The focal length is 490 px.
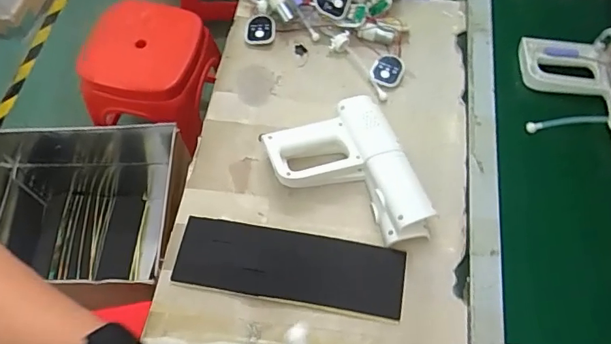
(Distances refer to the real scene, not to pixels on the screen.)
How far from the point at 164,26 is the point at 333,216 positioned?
2.672ft

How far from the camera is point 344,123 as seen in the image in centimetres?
69.5

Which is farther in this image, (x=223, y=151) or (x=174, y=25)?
(x=174, y=25)

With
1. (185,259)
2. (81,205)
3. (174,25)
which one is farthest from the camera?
(81,205)

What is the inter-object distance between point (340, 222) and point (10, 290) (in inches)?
17.52

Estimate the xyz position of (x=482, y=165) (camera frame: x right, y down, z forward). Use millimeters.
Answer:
(263, -9, 725)

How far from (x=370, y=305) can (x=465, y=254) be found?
147 mm

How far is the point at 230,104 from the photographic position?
2.644ft

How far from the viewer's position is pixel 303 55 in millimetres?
831

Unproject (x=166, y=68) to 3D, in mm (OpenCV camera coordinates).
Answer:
(-357, -264, 1255)

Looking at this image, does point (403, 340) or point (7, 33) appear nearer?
point (403, 340)

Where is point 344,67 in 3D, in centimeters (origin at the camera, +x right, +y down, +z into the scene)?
(6.6, -17.3, 81.1)

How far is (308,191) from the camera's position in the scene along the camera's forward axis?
700 millimetres

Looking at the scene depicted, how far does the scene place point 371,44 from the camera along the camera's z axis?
809 mm

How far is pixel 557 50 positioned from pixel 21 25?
76.27 inches

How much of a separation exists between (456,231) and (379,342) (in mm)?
183

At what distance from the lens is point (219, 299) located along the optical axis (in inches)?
25.50

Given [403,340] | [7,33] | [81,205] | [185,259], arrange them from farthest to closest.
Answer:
[7,33]
[81,205]
[185,259]
[403,340]

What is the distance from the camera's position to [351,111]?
2.285 ft

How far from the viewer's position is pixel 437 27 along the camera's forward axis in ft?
2.698

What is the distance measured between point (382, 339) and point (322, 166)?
241 mm

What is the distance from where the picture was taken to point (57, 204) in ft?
4.692

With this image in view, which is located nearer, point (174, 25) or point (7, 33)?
point (174, 25)
